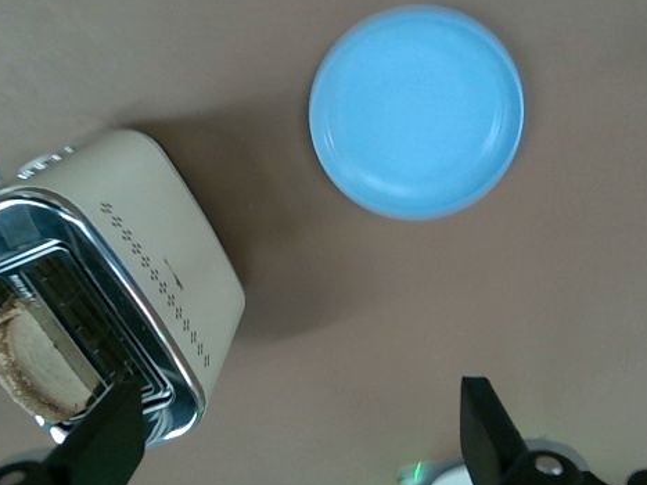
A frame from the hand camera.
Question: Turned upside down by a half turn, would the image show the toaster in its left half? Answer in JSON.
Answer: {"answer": "no"}

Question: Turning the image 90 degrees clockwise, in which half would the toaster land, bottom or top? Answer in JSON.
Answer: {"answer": "top"}

